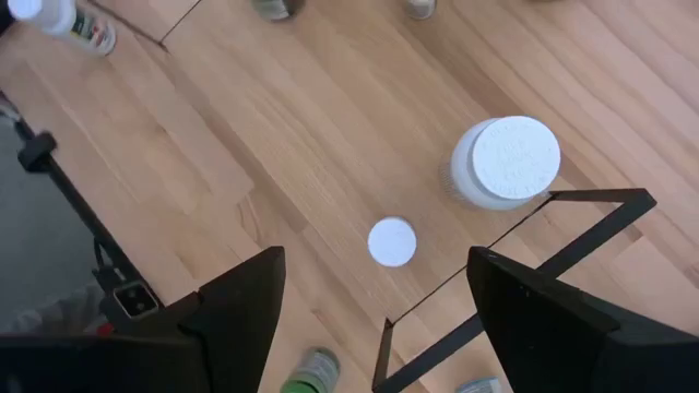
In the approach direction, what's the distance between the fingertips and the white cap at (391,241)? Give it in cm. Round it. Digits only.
15

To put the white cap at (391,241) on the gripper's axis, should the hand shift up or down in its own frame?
down

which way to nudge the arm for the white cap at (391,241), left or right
right

